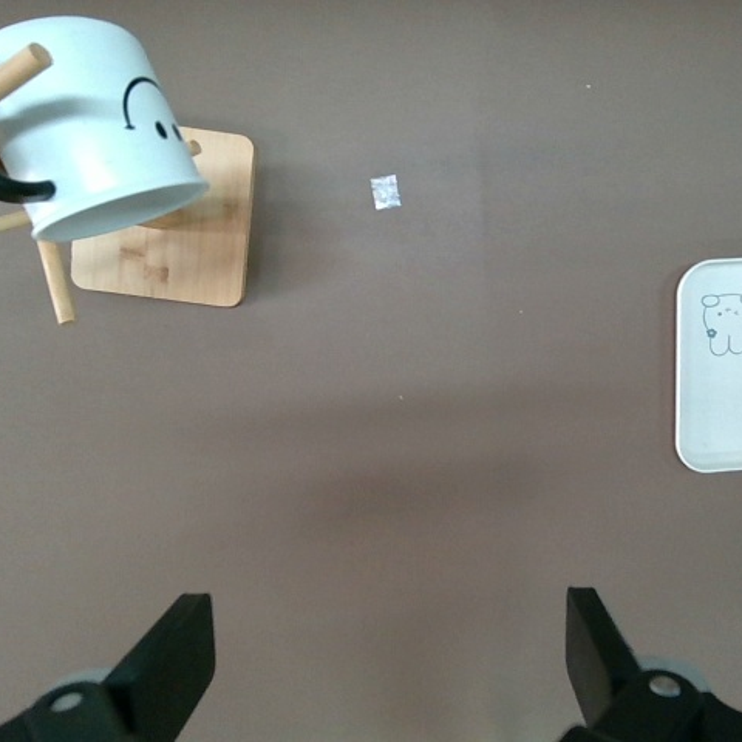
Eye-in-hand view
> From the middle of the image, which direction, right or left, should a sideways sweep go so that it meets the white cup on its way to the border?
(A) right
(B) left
B
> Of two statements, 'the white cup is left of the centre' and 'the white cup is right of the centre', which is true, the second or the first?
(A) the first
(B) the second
A
